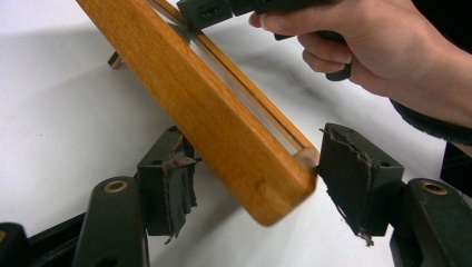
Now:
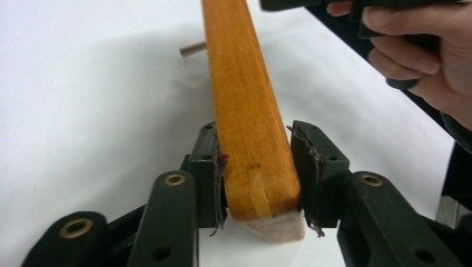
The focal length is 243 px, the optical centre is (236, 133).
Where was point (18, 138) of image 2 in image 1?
[24, 93]
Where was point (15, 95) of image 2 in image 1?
[18, 56]
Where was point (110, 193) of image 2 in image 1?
[116, 143]
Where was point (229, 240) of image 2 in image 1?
hidden
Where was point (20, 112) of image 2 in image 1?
[25, 71]
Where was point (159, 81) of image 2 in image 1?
hidden
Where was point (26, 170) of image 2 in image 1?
[33, 121]
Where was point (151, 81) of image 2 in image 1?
hidden
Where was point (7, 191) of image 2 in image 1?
[15, 138]
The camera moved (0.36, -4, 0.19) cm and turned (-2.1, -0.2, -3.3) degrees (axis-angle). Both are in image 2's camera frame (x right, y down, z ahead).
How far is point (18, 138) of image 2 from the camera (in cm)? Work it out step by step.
In image 1: (24, 93)
Lens distortion: small
Corrected for the turn = (24, 93) rotated by (2.1, 0.2, 3.3) degrees = (27, 72)
Parallax in y = 72 - 138 = -66 px
Pixels from centre = 72 - 133 = -61 px
Depth = (focal length · move down - pixels from centre · move ahead) / parallax = (243 · (-4) - (-61) · 0.19) / (-66) = (-972 - (-11.59)) / (-66) = -960.41 / (-66) = 14.6 cm
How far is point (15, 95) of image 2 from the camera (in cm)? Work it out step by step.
In image 1: (18, 56)
Lens distortion: small
Corrected for the turn = (18, 56) rotated by (2.1, 0.2, 3.3) degrees = (22, 34)
Parallax in y = 34 - 95 = -61 px
Pixels from centre = 34 - 133 = -99 px
Depth = (focal length · move down - pixels from centre · move ahead) / parallax = (243 · (-4) - (-99) · 0.19) / (-61) = (-972 - (-18.81)) / (-61) = -953.19 / (-61) = 15.6 cm
